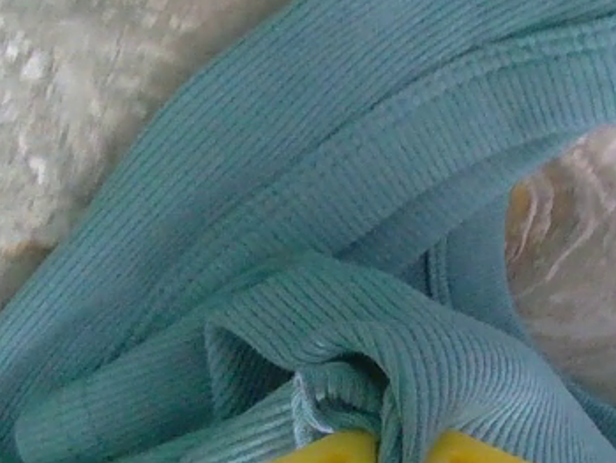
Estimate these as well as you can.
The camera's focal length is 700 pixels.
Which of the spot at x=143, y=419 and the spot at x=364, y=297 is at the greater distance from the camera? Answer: the spot at x=143, y=419
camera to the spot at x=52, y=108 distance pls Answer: 12.6 centimetres
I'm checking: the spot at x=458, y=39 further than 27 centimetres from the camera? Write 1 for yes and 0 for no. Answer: 0
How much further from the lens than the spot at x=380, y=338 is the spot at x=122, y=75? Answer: 2.7 centimetres
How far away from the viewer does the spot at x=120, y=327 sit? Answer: 14.3 centimetres
